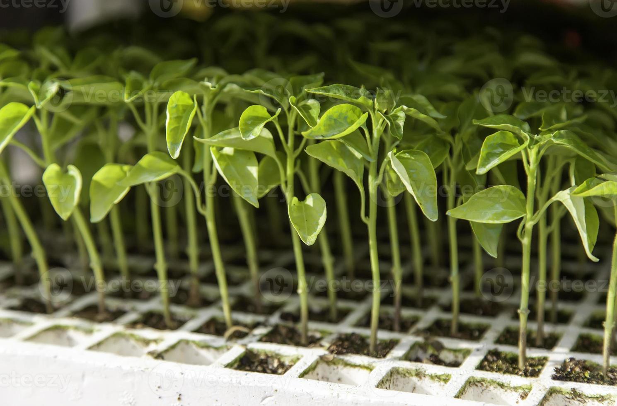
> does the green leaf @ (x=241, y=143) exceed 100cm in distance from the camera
no
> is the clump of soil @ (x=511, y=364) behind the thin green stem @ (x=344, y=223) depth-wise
no
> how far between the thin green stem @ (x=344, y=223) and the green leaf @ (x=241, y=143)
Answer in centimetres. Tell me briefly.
Best guess: 14cm.
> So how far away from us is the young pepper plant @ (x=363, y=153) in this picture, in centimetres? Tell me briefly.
About 50cm.
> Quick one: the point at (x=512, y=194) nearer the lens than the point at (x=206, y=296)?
yes
